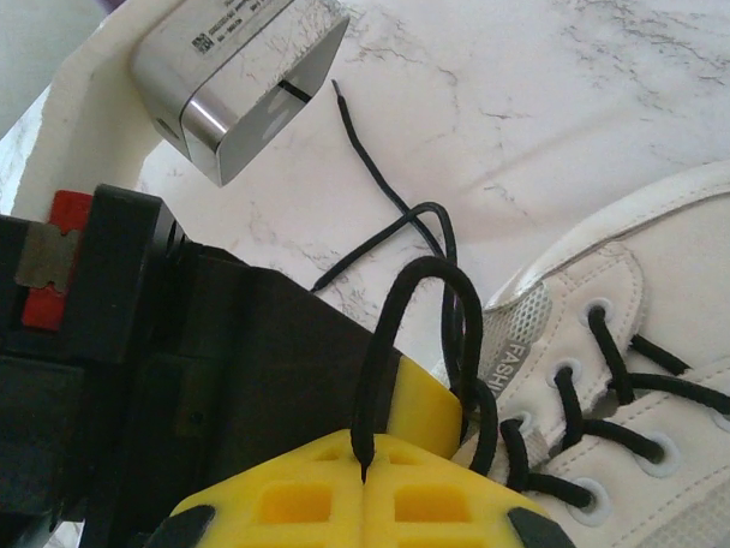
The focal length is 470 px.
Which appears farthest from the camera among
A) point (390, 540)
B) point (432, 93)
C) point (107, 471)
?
point (432, 93)

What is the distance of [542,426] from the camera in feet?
0.366

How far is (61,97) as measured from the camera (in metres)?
0.092

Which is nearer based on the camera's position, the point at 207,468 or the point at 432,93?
the point at 207,468

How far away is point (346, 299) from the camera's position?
22.3cm

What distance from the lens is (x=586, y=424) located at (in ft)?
0.356

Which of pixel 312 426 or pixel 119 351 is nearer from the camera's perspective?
pixel 119 351

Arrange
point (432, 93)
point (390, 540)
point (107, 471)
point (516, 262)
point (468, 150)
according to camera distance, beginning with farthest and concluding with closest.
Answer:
point (432, 93), point (468, 150), point (516, 262), point (107, 471), point (390, 540)

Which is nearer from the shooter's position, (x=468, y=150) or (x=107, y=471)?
(x=107, y=471)

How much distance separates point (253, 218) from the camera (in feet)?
0.890

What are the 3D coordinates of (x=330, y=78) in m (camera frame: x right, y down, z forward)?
(-0.021, -0.120, 0.290)

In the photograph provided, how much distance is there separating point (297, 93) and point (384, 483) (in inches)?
3.65

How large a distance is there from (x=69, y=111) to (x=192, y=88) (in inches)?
0.95

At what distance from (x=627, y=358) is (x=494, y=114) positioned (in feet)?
0.478

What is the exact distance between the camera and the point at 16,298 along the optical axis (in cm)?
6.7

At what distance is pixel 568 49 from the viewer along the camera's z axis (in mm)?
223

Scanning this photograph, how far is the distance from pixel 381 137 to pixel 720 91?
5.81 inches

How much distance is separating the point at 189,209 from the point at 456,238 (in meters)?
0.179

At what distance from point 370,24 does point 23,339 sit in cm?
28.5

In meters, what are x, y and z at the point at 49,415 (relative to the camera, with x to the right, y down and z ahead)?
(-0.044, 0.020, 0.065)

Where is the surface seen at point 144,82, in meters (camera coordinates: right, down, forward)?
(-0.046, -0.040, 0.097)

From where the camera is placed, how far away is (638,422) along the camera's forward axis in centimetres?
10.6

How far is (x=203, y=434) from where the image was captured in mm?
89
